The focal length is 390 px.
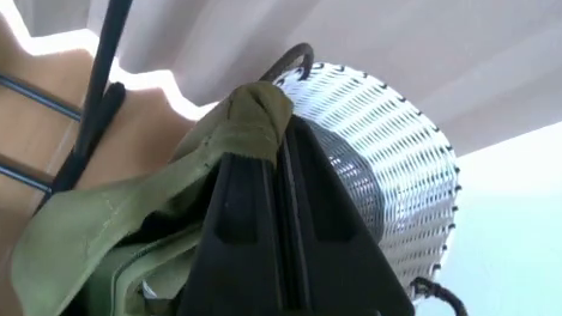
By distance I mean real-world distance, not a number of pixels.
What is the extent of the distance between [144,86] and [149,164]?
193 mm

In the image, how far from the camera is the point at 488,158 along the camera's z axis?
0.841m

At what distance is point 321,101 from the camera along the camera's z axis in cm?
65.9

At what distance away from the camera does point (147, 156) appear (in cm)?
87.6

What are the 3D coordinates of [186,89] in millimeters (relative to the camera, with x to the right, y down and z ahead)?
(-233, -169, 936)

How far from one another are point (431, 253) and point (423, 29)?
0.372 m

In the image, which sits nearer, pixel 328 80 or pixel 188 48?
pixel 328 80

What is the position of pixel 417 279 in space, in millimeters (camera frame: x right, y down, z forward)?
(176, 158, 535)

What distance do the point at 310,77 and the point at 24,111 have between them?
0.616 m

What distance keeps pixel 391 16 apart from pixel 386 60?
0.114m

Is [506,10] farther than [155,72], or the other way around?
[155,72]

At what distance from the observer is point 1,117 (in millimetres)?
743

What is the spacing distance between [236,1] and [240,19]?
0.137ft

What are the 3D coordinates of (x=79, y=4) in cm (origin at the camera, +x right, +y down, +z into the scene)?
(-40.6, -31.1, 73.5)

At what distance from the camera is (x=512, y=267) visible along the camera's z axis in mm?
739

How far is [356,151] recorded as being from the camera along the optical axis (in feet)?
2.450

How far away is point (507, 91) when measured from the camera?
82.2 centimetres

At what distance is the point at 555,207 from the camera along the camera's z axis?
0.704 metres

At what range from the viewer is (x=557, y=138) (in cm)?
74.0

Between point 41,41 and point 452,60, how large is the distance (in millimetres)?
862
